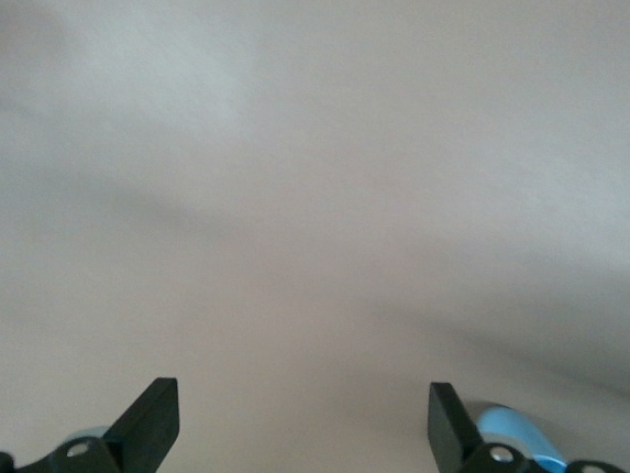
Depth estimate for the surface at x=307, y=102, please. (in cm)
46.0 cm
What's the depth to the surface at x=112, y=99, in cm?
48.0 cm
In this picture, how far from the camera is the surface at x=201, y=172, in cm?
48.5 cm
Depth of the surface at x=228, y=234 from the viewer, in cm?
49.5 cm
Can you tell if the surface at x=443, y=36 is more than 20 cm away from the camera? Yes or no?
yes
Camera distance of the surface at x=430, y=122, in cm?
45.1 cm
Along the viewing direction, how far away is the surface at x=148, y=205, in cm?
49.8 cm
